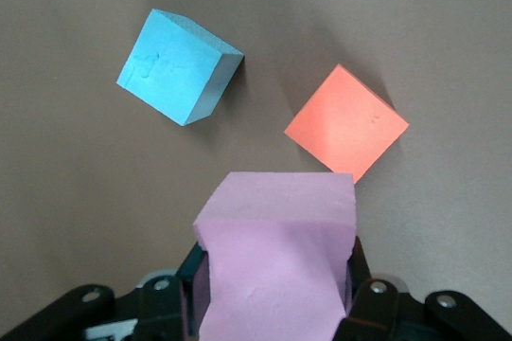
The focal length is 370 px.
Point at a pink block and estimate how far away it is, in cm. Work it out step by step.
Position in the image: (275, 231)
Edges: (209, 260), (346, 260)
Apparent span = 346 − 209 = 137 px
Actual span ≈ 5.2 cm
Distance from the camera = focal length × actual span ÷ apparent span = 370 × 5.2 ÷ 137 = 14.0 cm
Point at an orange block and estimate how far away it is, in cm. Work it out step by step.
Position in the image: (344, 124)
Edges: (311, 97), (379, 154)
Apparent span = √((379 − 311)² + (154 − 97)²) = 89 px
Actual span ≈ 6.1 cm
Distance from the camera = focal length × actual span ÷ apparent span = 370 × 6.1 ÷ 89 = 25.4 cm
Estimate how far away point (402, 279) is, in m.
0.328
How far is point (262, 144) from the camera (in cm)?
32.2
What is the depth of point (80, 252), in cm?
36.4
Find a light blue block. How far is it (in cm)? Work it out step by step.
Position in the image: (179, 69)
Edges: (135, 44), (222, 93)
Apparent span = √((222 − 135)² + (93 − 44)²) = 100 px
Actual span ≈ 7.5 cm
Distance from the camera = focal length × actual span ÷ apparent span = 370 × 7.5 ÷ 100 = 27.8 cm
